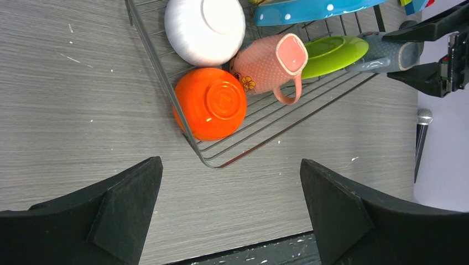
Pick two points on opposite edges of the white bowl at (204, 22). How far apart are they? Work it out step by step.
Real span ≈ 10.5 cm
Edge pixels: (166, 33), (244, 33)
Span in pixels = 244 − 166 = 78 px
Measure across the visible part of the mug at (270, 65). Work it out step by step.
Real span ≈ 10.2 cm
Edge pixels: (233, 58), (301, 71)
Span in pixels = √((301 − 233)² + (71 − 58)²) = 69 px
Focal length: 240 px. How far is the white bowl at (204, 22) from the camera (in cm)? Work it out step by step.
Depth = focal length × real span / span in pixels = 240 × 10.5 / 78 = 32.3 cm
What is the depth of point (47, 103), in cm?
29.1
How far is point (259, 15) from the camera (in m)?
0.34
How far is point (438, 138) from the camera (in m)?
0.69
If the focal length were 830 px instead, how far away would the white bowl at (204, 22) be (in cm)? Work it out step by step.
Depth = focal length × real span / span in pixels = 830 × 10.5 / 78 = 111.7 cm
